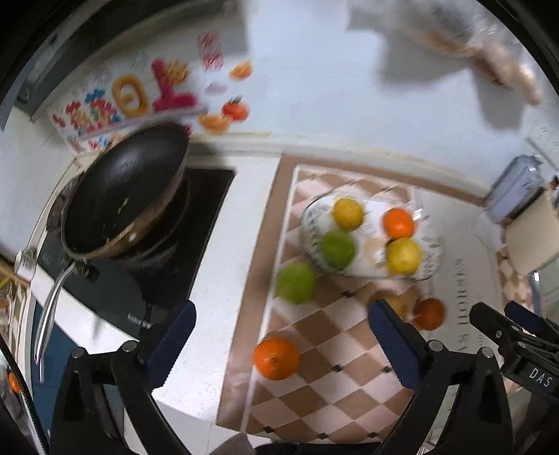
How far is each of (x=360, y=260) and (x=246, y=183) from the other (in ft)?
0.923

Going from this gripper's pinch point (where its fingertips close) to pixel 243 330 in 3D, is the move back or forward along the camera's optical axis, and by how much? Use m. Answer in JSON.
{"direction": "forward", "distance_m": 0.177}

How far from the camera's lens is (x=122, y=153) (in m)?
0.363

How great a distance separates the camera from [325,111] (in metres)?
0.372

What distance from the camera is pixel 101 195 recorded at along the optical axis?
35.1cm

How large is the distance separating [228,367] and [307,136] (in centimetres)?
47.6

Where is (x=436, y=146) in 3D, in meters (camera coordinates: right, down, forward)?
(0.355, -0.207, 0.360)

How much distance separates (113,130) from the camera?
0.448 metres

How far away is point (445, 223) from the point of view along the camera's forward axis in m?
0.382

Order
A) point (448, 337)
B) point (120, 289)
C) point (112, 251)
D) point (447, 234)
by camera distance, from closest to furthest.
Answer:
point (112, 251) < point (448, 337) < point (120, 289) < point (447, 234)

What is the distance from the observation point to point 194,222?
1.313 ft

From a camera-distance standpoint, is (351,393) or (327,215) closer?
(351,393)

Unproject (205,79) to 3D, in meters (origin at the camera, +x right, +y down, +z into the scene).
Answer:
(-0.154, -0.322, 0.333)

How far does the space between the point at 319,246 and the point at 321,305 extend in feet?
0.312

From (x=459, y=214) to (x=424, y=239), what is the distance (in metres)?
0.175

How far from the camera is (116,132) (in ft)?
1.503

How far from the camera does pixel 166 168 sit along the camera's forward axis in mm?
368

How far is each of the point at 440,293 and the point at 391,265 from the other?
0.476 feet

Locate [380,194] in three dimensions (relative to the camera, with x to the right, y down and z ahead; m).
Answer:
(0.215, -0.092, 0.423)

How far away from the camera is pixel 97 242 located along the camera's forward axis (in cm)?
30.4

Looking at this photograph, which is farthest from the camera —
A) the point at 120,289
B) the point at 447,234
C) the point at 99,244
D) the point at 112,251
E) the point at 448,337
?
the point at 447,234

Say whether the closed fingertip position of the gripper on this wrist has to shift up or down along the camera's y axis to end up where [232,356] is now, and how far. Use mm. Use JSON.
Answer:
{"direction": "down", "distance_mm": 148}

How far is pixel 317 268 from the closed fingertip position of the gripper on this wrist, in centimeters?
23.1

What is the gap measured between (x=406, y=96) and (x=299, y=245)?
35.9 centimetres

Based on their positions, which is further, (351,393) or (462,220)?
(462,220)

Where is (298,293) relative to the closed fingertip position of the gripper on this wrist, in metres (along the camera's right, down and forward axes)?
(0.025, 0.043, 0.160)

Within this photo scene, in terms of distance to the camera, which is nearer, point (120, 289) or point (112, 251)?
point (112, 251)
